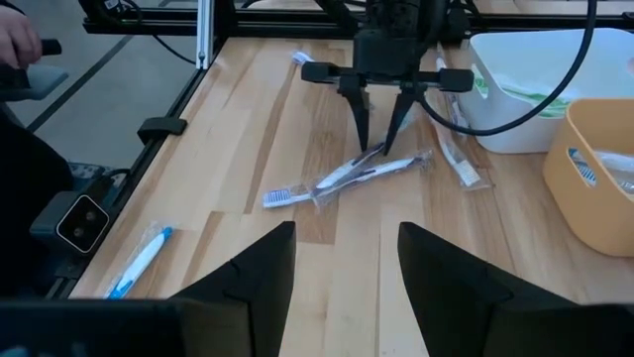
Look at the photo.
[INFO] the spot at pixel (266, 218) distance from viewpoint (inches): 13.0
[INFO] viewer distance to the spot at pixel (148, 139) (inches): 16.7
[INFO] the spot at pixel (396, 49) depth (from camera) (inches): 11.5
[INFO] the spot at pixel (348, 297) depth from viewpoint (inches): 10.9
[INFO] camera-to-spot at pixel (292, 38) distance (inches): 22.6
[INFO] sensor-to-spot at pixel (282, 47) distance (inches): 21.9
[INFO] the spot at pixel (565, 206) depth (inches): 12.2
